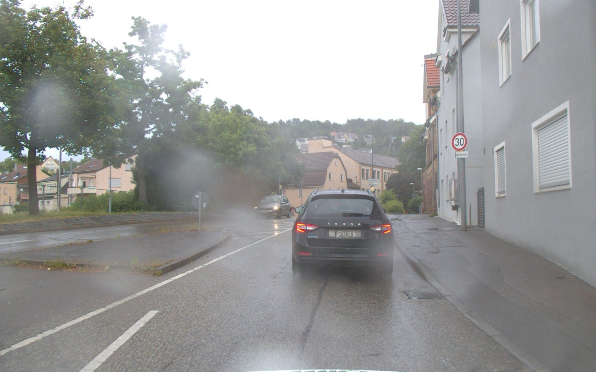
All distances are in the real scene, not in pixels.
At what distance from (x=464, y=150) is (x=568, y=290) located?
1383 cm

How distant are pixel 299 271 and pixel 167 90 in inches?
833

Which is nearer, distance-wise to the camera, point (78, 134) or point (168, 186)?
point (78, 134)

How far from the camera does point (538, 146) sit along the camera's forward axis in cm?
1021

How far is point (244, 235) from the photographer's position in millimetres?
16230

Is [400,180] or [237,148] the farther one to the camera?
[400,180]

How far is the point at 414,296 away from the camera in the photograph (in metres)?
7.43

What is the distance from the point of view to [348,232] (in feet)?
25.3

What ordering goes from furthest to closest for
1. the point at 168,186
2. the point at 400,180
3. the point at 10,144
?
the point at 400,180 > the point at 168,186 > the point at 10,144

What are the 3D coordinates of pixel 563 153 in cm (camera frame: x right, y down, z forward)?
(470, -55, 886)

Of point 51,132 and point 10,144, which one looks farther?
point 51,132

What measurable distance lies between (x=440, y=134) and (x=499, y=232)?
15111 millimetres

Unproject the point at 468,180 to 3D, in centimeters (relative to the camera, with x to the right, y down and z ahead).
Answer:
(676, -19, 1999)

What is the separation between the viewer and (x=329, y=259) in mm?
7691

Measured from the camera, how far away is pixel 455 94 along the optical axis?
21.7m

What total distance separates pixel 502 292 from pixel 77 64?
623 inches

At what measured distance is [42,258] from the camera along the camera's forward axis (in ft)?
29.6

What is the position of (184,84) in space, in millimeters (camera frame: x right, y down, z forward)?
(-6738, -5742, 29982)

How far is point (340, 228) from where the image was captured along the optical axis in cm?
775

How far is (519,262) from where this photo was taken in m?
8.95

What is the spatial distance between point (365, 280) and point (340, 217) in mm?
1032

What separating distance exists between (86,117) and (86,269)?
11.6 meters

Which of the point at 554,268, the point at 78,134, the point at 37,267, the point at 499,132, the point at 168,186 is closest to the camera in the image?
the point at 554,268
